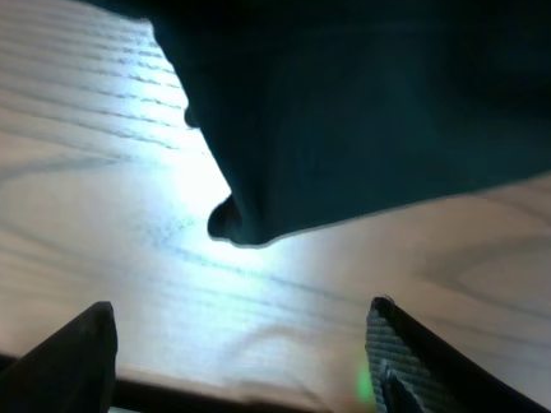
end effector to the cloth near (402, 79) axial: 7.6 centimeters.
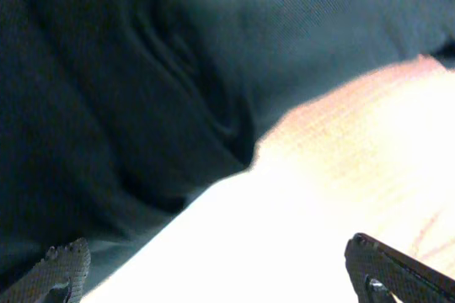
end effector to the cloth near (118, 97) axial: 5.2 centimeters.
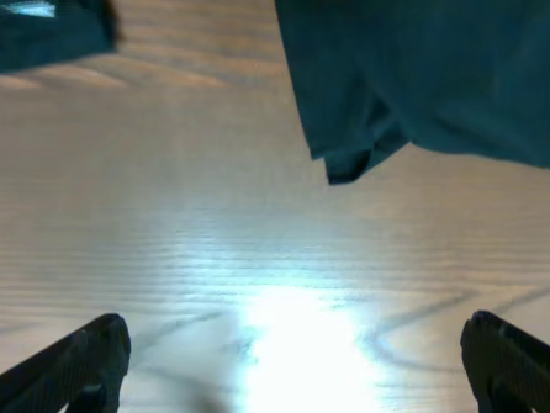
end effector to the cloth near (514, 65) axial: 26.9 centimeters.
